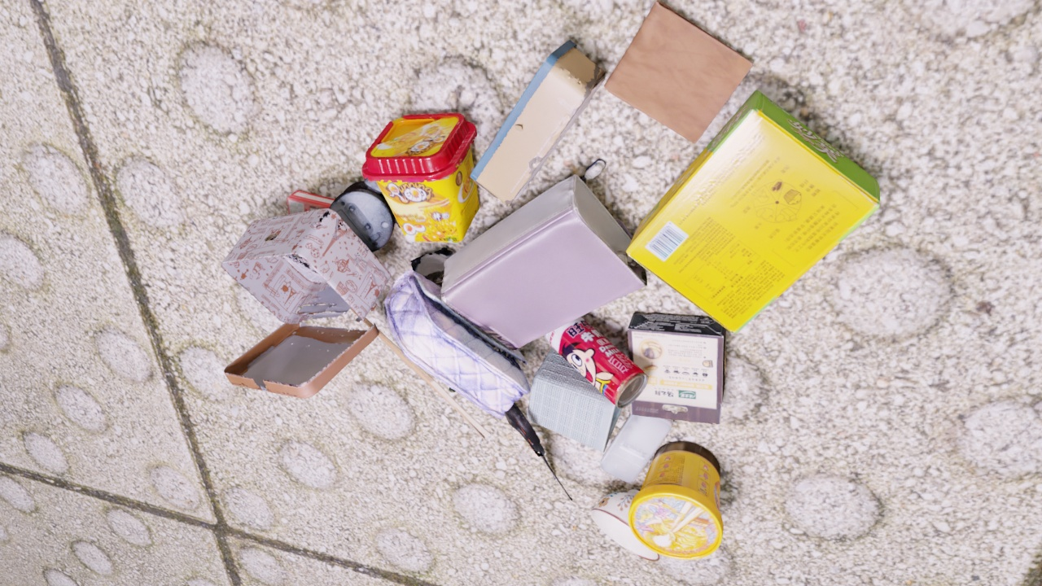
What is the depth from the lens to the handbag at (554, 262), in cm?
87.0
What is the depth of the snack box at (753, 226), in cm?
78.2
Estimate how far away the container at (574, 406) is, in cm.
97.2
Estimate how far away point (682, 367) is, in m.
0.892
